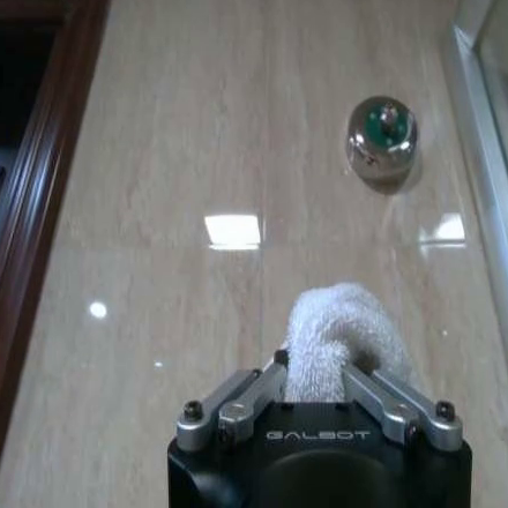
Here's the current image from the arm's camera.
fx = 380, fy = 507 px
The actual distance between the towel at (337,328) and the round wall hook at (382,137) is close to 12.8 inches.
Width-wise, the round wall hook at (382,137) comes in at 3.4 inches.
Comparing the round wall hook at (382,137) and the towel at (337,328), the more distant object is the round wall hook.
